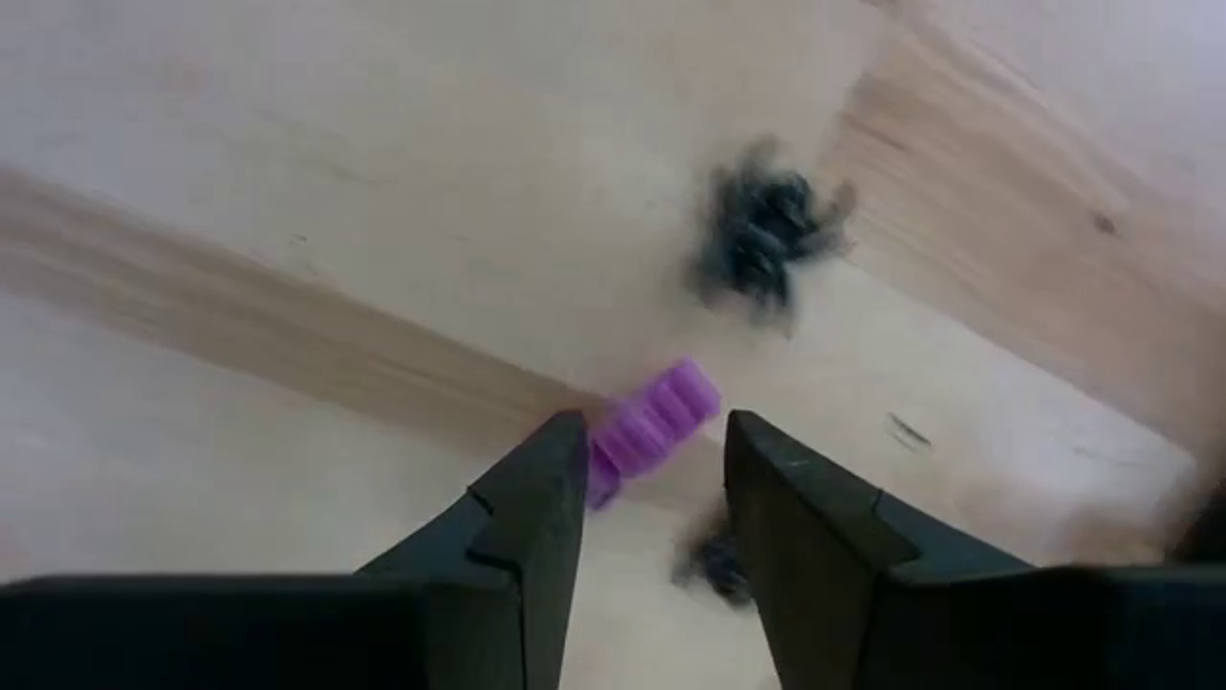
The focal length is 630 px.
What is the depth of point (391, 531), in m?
0.121
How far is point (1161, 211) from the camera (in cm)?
13.4
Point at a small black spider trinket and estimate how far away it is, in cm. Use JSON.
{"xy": [769, 229], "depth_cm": 11.5}
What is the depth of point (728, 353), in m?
0.124
